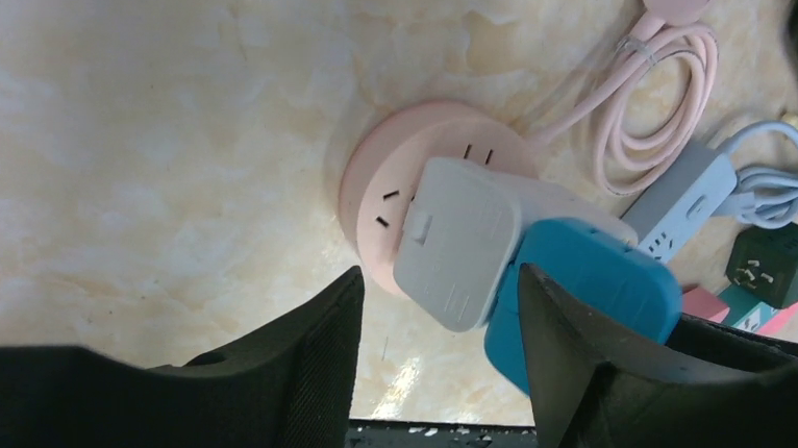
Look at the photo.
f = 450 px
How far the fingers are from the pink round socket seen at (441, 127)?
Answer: 3.0 inches
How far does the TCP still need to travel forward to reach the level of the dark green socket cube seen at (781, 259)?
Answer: 5.4 inches
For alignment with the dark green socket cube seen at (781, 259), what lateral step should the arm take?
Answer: right: 11.4 inches
